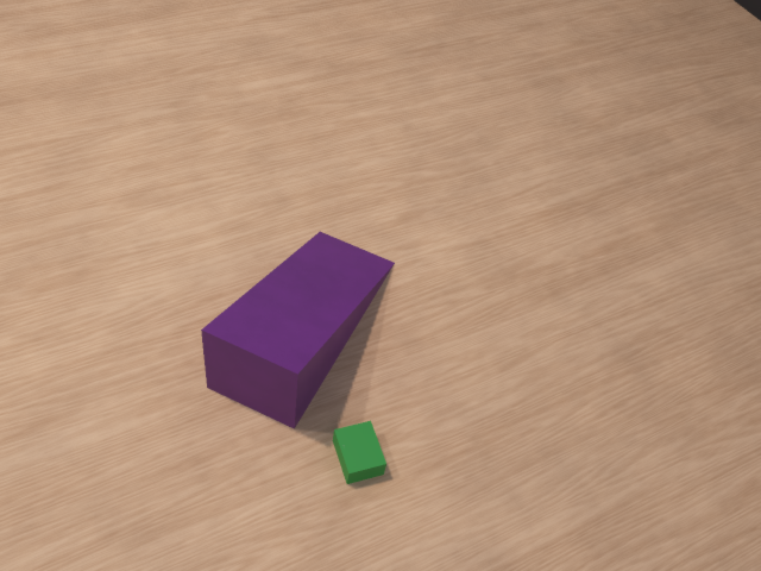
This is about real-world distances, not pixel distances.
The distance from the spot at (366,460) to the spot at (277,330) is 0.10 meters.
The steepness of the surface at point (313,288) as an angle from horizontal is 22 degrees.
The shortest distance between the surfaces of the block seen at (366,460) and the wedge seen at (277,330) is 0.03 meters.
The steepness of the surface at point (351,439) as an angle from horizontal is 0 degrees.
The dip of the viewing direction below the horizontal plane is 50 degrees.
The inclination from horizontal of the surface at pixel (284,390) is 90 degrees.
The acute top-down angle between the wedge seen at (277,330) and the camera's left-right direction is 66 degrees.
